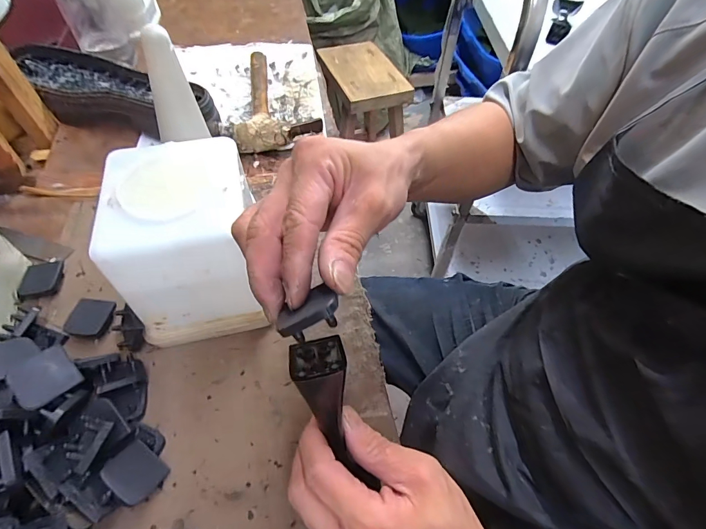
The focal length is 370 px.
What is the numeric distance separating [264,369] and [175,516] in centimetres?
11.0

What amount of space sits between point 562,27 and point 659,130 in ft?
1.587

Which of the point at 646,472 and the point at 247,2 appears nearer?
the point at 646,472

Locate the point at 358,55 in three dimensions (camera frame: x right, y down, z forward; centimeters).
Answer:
(1.6, -62.5, 110.3)

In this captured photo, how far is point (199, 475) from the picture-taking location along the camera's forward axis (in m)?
0.259

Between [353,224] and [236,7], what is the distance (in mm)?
758

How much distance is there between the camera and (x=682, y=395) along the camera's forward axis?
0.215 m

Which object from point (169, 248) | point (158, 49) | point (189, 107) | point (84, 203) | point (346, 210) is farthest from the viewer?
point (84, 203)

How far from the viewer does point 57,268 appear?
344 millimetres

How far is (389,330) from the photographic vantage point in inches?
21.14

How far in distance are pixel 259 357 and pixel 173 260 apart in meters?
0.110

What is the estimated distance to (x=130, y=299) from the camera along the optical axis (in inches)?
10.65

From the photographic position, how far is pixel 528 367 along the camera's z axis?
360 millimetres

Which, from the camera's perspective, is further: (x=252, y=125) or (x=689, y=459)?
(x=252, y=125)

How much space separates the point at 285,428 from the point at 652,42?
35.4cm

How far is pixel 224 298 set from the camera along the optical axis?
296 mm

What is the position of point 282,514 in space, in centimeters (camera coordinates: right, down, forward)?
(-4.7, 16.7, 24.7)

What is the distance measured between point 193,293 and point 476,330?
1.191 ft

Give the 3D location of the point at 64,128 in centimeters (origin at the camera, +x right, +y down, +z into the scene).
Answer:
(-35.8, -16.9, 46.0)

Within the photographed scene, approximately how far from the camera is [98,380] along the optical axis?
0.908ft

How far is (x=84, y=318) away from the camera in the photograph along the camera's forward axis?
0.311 m

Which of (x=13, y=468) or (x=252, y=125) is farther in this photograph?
(x=252, y=125)

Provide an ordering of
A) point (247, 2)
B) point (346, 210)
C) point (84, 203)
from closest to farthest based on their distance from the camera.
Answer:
point (346, 210), point (84, 203), point (247, 2)
